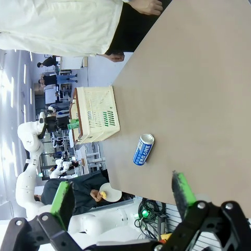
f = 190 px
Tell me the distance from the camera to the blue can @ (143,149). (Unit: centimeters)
60.7
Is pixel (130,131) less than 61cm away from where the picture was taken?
no
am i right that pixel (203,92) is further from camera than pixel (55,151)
no
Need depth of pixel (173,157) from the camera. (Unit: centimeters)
50.8
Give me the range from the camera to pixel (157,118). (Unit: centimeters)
57.6
